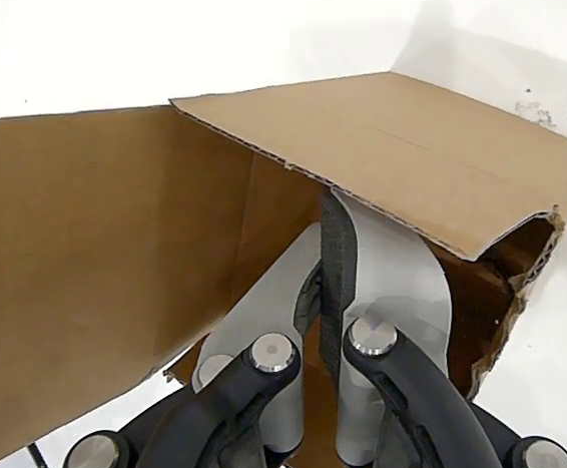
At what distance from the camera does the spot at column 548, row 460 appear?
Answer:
6.9 cm
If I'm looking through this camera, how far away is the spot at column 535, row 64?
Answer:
16.6 cm
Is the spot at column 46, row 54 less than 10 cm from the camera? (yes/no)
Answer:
no
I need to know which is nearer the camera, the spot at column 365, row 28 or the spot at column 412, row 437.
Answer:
the spot at column 412, row 437
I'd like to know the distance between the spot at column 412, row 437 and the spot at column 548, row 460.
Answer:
2.1 cm
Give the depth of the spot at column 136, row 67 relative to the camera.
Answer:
29.4 cm
